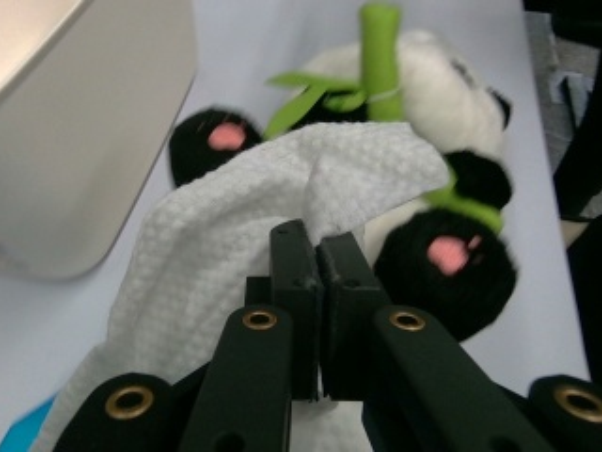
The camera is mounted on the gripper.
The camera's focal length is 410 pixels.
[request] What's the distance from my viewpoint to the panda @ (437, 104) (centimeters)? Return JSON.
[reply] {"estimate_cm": 22.0}
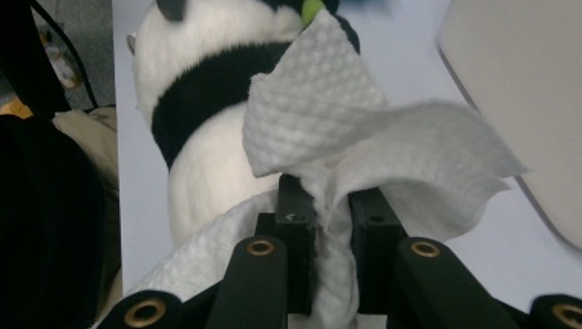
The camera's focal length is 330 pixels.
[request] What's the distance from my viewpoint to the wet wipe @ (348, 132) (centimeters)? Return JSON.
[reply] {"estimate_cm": 9.4}
